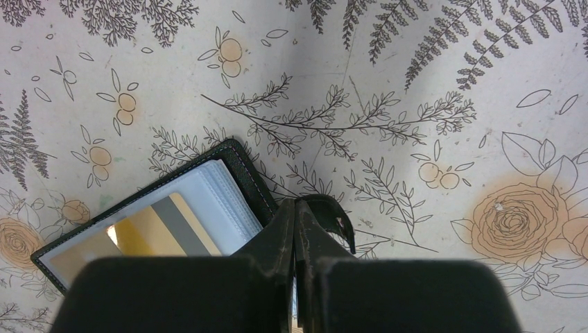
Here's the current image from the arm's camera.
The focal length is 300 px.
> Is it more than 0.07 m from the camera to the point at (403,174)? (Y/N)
Y
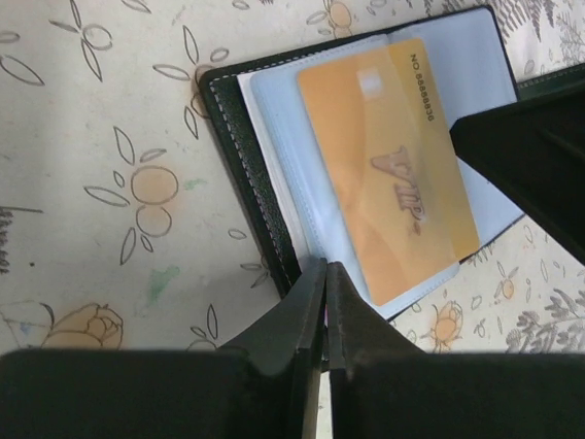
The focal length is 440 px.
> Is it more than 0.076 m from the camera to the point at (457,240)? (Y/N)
Y
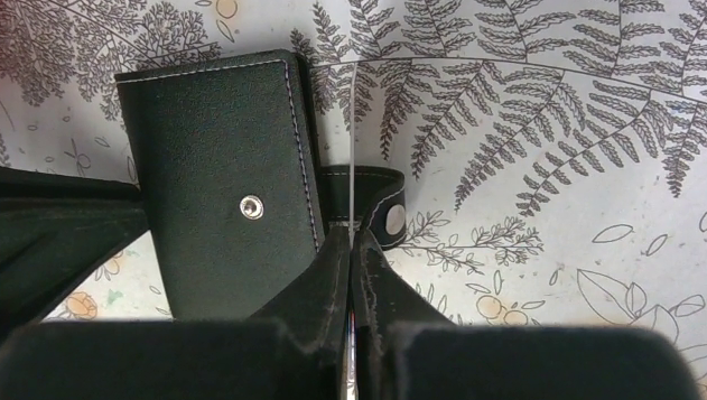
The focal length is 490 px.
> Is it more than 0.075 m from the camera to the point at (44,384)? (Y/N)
N
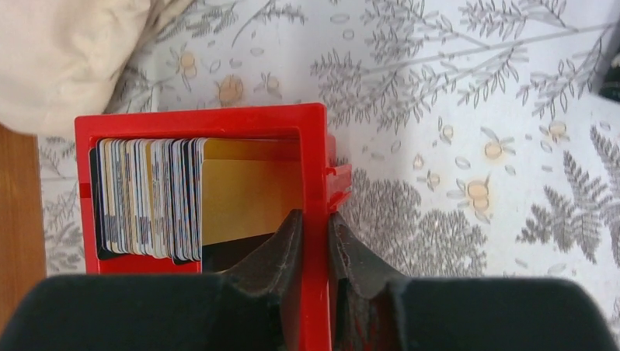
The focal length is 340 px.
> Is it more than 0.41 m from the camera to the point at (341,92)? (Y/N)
N
